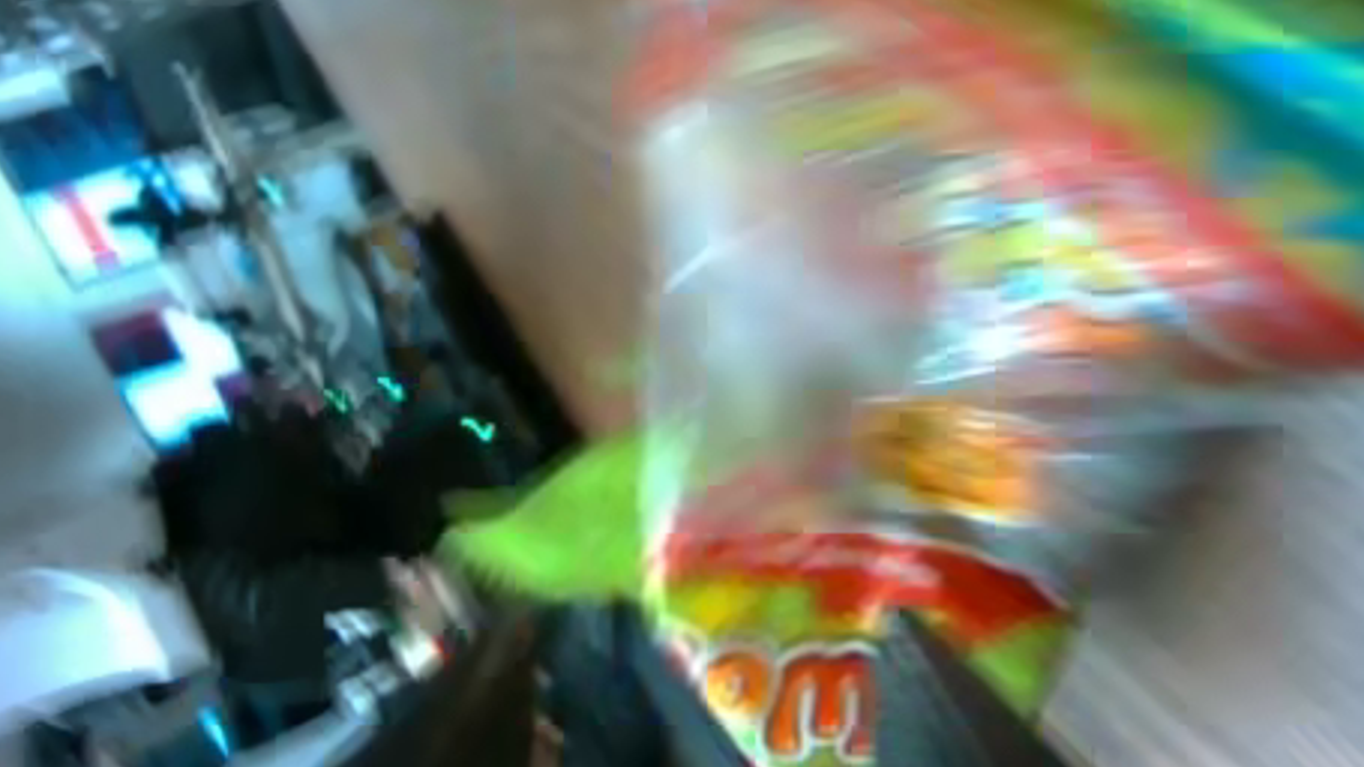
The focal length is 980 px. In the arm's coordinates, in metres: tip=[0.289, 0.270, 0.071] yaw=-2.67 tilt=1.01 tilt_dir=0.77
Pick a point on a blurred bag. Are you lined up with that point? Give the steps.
Blurred bag: pixel (1038, 277)
Going straight down, the gripper lands at: (1020, 470)
Gap right in the picture: about -0.006 m
Gap up in the picture: about 0.024 m
Picture right, in the arm's axes = (cos(yaw), sin(yaw)) = (cos(-2.67), sin(-2.67)) = (-0.891, -0.454)
Picture up, in the arm's axes = (-sin(yaw), cos(yaw)) = (0.454, -0.891)
Move = gap right * picture right + gap up * picture up = -0.006 * (-0.891, -0.454) + 0.024 * (0.454, -0.891) = (0.016, -0.019) m
New position = tip + move = (0.289, 0.270) + (0.016, -0.019) = (0.305, 0.251) m
Distance to move = sqrt(0.016^2 + (-0.019)^2) = 0.025 m
Lined up (within 0.02 m)? 0.025 >= 0.02, so no
